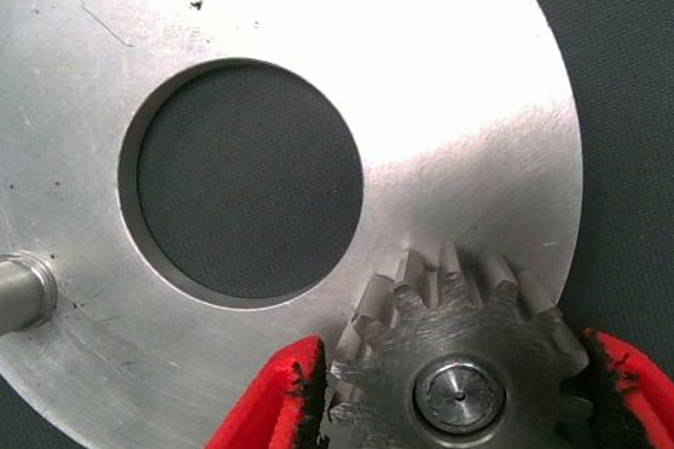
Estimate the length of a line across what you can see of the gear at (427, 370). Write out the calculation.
Physical size ≈ 3.5 cm
Edges: (345, 337), (557, 423)
Apparent size = √((557 - 345)² + (423 - 337)²) = 229 px
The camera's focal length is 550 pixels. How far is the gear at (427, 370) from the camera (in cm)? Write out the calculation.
Distance from the camera = focal length × physical size / apparent size = 550 × 3.5 / 229 = 8.4 cm
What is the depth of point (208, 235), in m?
0.118
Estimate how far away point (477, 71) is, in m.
0.106
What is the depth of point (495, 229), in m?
0.109
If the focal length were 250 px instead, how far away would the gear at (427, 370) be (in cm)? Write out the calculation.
Distance from the camera = focal length × physical size / apparent size = 250 × 3.5 / 229 = 3.8 cm
